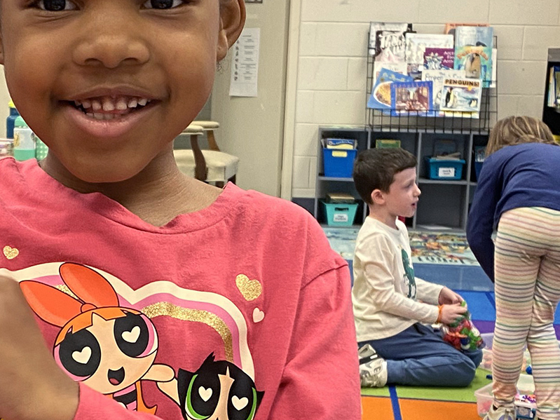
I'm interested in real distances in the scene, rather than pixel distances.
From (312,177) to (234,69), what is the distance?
1.00 meters

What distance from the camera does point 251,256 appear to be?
81cm

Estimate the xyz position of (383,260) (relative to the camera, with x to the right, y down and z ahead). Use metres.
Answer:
(0.36, 0.18, 3.70)

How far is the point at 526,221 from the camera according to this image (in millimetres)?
3370

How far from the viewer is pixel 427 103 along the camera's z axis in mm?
7169

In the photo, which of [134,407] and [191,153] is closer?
[134,407]

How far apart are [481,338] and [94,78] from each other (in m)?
3.65

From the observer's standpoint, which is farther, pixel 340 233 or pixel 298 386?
pixel 340 233

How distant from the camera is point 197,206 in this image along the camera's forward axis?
0.83 m

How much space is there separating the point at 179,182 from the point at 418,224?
6.66 m

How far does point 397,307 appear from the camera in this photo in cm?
378

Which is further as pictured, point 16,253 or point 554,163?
point 554,163

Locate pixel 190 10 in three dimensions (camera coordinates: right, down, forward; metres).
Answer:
(-0.06, -0.15, 0.74)

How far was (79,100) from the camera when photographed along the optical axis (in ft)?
2.34

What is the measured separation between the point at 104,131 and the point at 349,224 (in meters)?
6.64

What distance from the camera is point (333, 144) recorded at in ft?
23.8

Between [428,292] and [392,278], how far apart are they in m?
0.51

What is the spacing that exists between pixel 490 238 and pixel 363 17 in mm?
3896

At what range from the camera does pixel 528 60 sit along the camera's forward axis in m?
7.36

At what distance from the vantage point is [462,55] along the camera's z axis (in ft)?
23.5

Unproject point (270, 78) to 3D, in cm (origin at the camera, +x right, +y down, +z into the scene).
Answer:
(-7, -97, 754)

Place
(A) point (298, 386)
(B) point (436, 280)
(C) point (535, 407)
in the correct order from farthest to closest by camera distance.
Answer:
(B) point (436, 280), (C) point (535, 407), (A) point (298, 386)

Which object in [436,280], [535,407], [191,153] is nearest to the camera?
[535,407]
